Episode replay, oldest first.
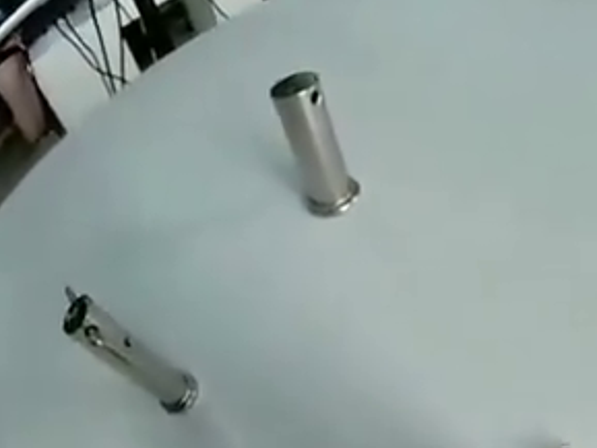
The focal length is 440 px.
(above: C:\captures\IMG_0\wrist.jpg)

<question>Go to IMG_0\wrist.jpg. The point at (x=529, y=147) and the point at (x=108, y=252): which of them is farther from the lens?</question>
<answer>the point at (x=108, y=252)</answer>
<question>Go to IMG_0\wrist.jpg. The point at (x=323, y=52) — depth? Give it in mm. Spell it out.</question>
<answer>three hundred thirty-seven millimetres</answer>
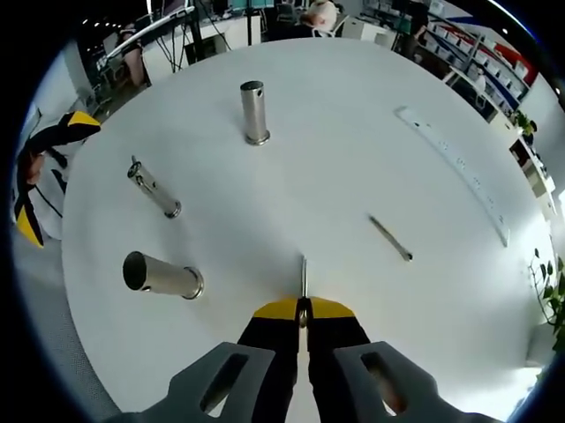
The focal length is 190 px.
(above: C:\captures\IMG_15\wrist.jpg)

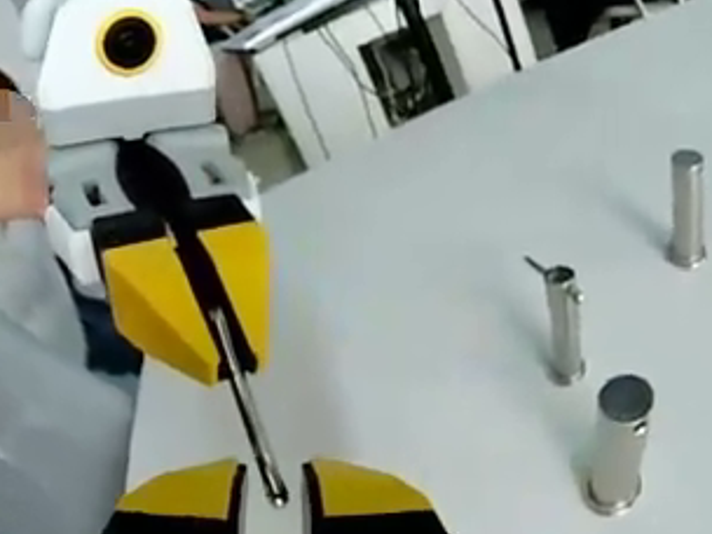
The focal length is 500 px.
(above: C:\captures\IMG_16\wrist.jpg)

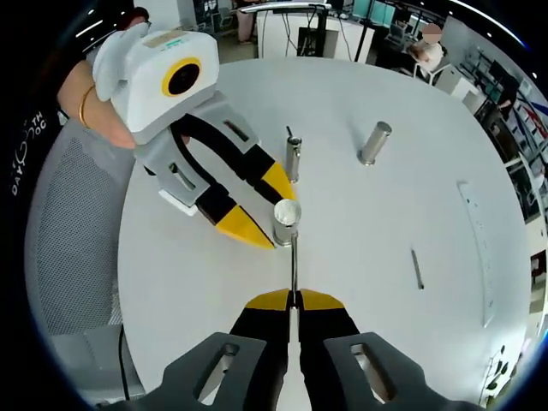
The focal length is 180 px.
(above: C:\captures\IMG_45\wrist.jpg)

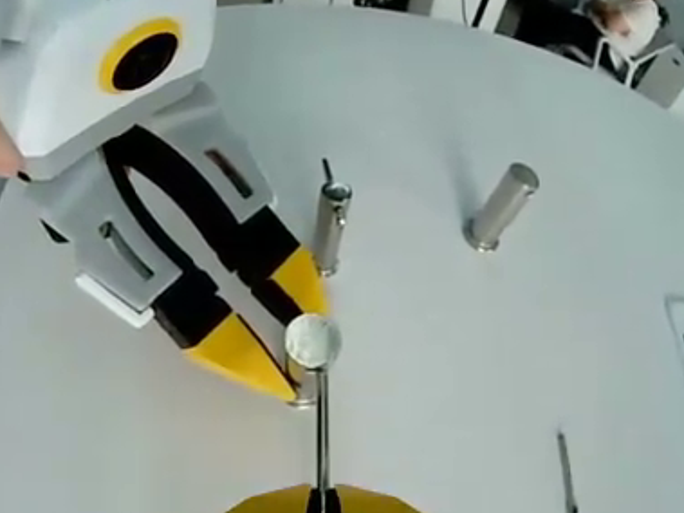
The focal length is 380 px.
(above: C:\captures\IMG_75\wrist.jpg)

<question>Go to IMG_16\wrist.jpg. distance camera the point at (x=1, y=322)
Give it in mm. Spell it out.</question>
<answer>two hundred seventy millimetres</answer>
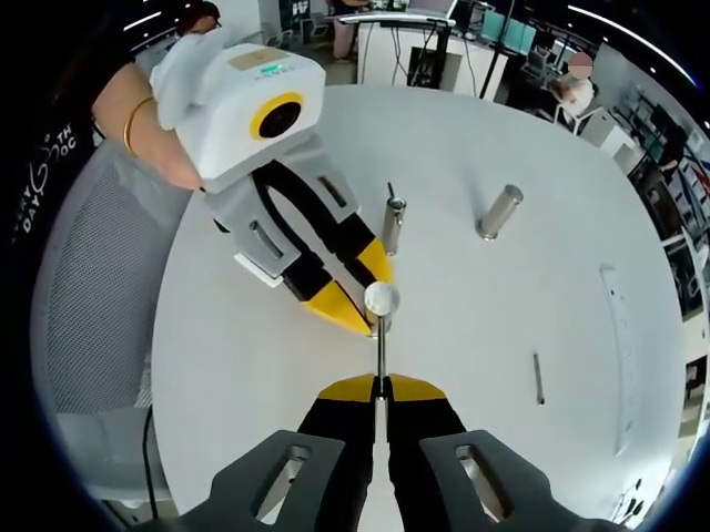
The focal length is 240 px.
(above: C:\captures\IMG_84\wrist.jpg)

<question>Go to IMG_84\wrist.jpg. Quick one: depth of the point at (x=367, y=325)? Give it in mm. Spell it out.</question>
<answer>one hundred forty-five millimetres</answer>
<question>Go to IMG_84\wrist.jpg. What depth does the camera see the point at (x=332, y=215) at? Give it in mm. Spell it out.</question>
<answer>one hundred forty-one millimetres</answer>
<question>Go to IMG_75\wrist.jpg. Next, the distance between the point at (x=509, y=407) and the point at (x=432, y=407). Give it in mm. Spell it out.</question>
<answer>forty-nine millimetres</answer>
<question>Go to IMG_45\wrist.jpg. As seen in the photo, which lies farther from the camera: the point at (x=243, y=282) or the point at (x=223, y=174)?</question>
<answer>the point at (x=223, y=174)</answer>
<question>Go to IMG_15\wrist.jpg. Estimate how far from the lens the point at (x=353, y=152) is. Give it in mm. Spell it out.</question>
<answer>one hundred eighty-two millimetres</answer>
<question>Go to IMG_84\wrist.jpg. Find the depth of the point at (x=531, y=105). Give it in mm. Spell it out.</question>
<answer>one thousand three hundred seventy-two millimetres</answer>
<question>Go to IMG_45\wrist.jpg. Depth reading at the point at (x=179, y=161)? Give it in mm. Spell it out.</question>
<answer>one hundred eight millimetres</answer>
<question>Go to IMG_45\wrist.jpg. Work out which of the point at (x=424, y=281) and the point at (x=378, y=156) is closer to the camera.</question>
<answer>the point at (x=424, y=281)</answer>
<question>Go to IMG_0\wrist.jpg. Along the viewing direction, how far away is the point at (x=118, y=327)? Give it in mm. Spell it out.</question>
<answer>one hundred thirty-four millimetres</answer>
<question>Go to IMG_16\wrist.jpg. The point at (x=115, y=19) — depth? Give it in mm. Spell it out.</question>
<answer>one hundred fifty-nine millimetres</answer>
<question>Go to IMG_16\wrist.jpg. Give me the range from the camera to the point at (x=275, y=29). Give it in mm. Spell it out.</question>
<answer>five hundred forty-seven millimetres</answer>
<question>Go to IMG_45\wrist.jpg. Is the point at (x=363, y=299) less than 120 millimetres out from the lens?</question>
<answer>no</answer>
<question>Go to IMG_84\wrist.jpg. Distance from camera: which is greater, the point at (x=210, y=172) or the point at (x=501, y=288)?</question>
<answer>the point at (x=501, y=288)</answer>
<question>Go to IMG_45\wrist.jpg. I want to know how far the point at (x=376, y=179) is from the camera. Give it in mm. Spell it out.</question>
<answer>two hundred sixteen millimetres</answer>
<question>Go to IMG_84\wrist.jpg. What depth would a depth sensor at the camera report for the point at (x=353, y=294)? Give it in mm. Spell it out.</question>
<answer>one hundred ninety-two millimetres</answer>
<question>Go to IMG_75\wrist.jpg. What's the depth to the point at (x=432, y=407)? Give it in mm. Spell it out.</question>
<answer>one hundred eighty-three millimetres</answer>
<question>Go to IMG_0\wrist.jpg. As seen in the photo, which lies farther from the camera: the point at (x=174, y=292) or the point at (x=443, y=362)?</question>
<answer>the point at (x=174, y=292)</answer>
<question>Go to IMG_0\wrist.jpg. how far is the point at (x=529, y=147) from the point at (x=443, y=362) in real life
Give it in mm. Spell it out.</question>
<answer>one hundred twenty-three millimetres</answer>
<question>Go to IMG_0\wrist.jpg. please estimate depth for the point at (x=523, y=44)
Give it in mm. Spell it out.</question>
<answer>two hundred seventy-two millimetres</answer>
